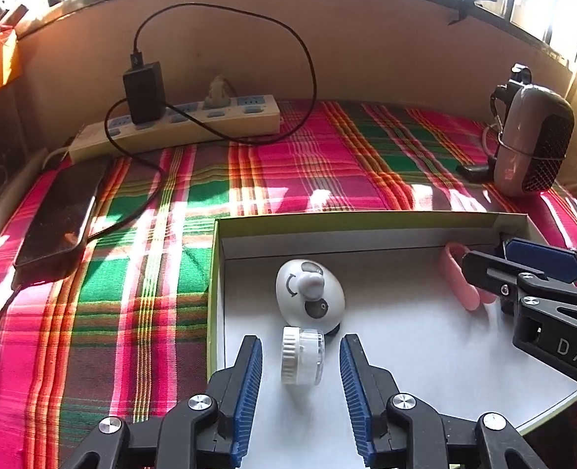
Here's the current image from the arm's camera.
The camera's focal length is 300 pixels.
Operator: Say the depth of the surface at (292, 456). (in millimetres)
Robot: About 111mm from the camera.
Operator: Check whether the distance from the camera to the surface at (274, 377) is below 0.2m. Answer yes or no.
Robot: yes
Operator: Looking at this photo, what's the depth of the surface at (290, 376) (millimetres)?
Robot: 122mm, roughly.
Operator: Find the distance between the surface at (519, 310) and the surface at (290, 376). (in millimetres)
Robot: Around 97mm, point to point.
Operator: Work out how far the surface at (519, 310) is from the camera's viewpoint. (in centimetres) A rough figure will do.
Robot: Approximately 8cm.
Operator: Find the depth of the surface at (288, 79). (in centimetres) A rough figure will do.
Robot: Roughly 40cm.
